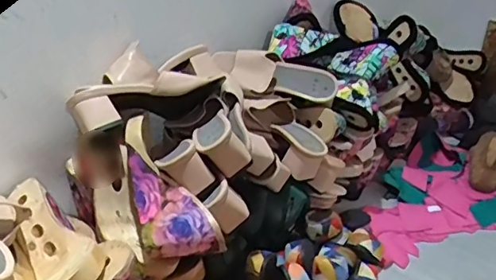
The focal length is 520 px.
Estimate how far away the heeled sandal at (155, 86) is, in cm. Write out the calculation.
Opposite edges: (66, 101), (225, 77)
Real size ~ 23.4 cm
Size in the image = sqrt((225 - 66)**2 + (101 - 77)**2) = 161 px
Depth = focal length * real size / size in the image = 520 * 23.4 / 161 = 75.6 cm
